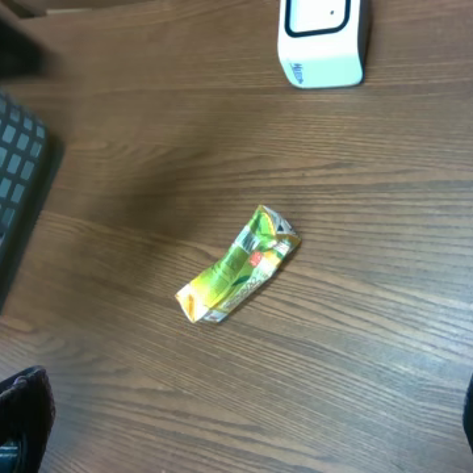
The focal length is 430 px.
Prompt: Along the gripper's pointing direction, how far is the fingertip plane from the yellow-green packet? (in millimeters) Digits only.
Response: 287

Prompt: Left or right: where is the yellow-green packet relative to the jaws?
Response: left

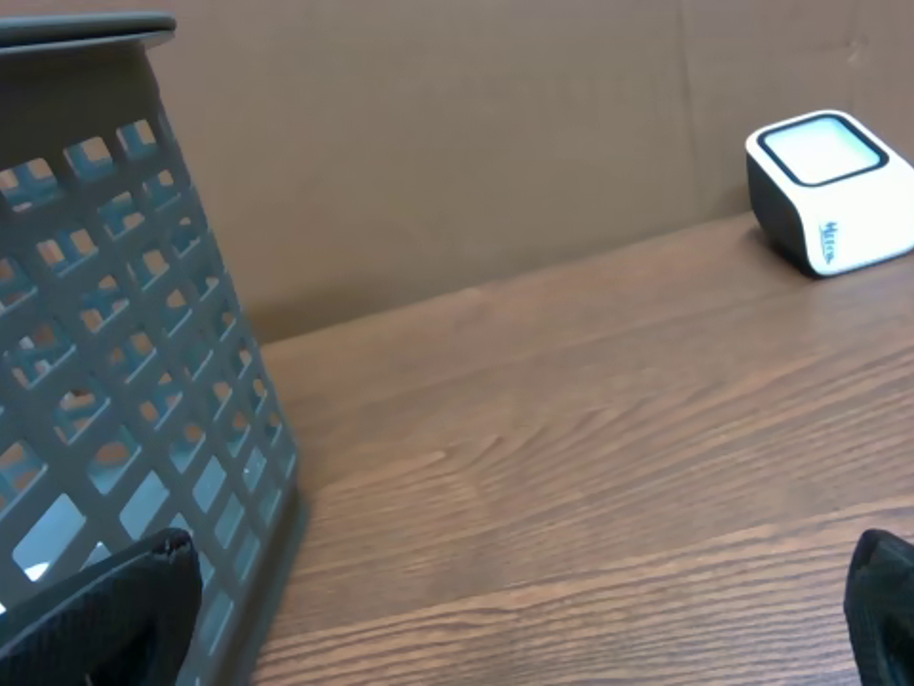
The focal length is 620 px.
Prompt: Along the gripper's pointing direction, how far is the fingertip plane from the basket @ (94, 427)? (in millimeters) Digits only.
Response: 109

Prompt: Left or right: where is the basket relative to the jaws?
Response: left

